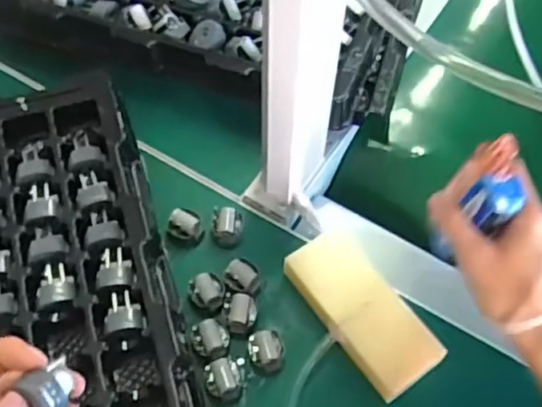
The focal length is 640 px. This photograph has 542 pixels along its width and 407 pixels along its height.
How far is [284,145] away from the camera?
1.441 feet

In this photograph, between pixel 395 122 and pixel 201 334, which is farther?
pixel 395 122

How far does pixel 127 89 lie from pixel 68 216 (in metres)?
0.167

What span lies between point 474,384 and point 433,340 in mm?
39

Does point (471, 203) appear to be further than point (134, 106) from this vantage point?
No

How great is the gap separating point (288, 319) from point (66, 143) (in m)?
0.208

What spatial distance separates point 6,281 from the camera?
432mm

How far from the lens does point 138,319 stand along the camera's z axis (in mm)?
420

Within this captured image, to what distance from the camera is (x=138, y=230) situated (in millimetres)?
435

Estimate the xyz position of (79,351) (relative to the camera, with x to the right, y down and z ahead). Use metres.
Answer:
(-0.117, 0.090, 0.399)

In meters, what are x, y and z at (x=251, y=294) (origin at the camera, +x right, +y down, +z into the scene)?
(-0.014, 0.066, 0.472)

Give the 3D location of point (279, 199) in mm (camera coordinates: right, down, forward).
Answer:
(7, -3, 509)

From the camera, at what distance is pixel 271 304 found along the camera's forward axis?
0.475 metres

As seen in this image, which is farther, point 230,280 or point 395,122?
point 395,122

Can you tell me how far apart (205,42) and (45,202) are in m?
0.176

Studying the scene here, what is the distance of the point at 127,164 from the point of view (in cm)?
47.7

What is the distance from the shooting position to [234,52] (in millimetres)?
513

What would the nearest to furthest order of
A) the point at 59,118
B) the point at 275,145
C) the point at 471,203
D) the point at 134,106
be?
the point at 471,203 → the point at 275,145 → the point at 59,118 → the point at 134,106

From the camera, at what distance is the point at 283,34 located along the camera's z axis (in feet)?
1.153

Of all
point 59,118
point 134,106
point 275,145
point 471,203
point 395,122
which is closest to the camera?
point 471,203

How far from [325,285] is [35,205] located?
0.212 metres

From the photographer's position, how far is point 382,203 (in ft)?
2.440

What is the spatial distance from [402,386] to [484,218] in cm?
12.4
